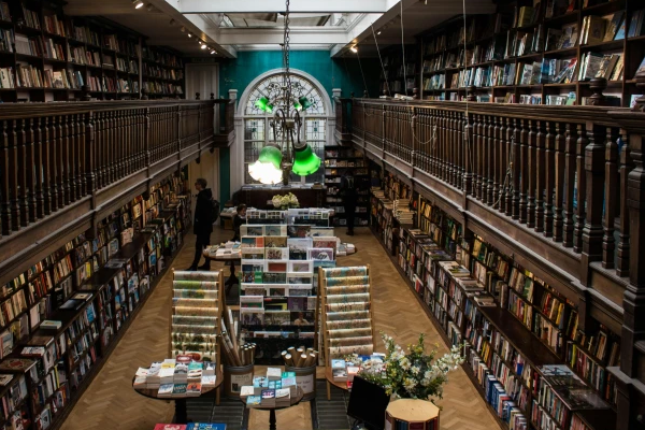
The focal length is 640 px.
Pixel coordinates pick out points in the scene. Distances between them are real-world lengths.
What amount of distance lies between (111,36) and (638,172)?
29.1 feet

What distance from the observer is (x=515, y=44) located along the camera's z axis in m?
7.28

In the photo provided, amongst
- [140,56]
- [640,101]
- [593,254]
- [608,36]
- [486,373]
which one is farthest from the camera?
[140,56]

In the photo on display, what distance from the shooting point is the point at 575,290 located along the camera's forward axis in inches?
138

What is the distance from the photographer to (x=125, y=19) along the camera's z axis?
9.45 meters

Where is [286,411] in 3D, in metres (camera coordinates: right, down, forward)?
(-0.37, 2.01, 6.62)

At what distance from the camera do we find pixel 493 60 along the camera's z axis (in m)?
7.89

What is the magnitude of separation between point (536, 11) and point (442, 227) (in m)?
3.51

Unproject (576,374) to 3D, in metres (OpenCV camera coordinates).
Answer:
(1.96, 1.23, 5.12)

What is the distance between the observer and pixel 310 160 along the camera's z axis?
801cm

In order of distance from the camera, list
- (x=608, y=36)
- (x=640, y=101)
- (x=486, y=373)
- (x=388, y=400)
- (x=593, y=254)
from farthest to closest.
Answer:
1. (x=486, y=373)
2. (x=608, y=36)
3. (x=388, y=400)
4. (x=593, y=254)
5. (x=640, y=101)

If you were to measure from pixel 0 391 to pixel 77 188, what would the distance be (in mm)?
1668

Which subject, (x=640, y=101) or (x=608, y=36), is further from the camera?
(x=608, y=36)

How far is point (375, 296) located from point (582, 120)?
713 centimetres

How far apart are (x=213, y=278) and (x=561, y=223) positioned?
4.09 metres

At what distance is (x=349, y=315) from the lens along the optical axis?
700 cm

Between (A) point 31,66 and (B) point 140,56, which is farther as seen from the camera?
(B) point 140,56

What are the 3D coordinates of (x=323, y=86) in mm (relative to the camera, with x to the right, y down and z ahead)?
(9, -3533, 17563)

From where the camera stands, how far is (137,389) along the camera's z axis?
5.66 meters

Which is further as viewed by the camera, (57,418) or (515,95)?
(515,95)

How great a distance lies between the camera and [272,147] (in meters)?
7.67

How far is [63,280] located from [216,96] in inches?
437

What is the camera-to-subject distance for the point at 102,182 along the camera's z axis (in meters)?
5.90
